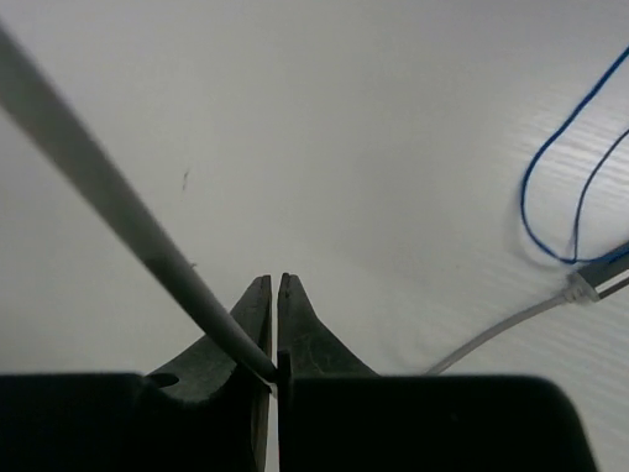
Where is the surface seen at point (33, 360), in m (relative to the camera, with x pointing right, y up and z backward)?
(-0.198, -0.088, -0.336)

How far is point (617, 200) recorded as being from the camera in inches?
8.99

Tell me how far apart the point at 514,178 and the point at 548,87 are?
0.047 meters

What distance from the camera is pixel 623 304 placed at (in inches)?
8.88

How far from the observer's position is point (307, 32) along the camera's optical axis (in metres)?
0.282

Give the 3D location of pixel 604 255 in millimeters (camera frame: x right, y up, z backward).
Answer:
(134, -9, -229)

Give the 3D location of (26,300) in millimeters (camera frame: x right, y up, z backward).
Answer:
(-206, -47, -341)

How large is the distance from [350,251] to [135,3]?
227mm

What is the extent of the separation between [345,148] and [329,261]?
6.3 cm

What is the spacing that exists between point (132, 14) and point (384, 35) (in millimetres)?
178

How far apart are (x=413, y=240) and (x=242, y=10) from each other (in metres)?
0.176

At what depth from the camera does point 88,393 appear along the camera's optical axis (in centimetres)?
3.3

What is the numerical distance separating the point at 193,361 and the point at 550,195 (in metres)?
0.209

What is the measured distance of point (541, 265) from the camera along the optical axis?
0.237 meters

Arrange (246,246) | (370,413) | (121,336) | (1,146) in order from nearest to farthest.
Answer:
1. (370,413)
2. (246,246)
3. (121,336)
4. (1,146)

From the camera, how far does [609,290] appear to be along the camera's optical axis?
0.228 m

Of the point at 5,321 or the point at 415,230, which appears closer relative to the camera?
the point at 415,230

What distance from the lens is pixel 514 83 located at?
0.245 meters

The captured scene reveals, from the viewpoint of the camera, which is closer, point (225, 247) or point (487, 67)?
point (487, 67)

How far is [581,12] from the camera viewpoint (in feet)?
0.778

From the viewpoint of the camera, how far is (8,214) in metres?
0.351

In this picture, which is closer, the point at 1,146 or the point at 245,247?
the point at 245,247

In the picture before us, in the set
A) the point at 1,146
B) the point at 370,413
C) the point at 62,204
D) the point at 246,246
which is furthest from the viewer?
the point at 1,146
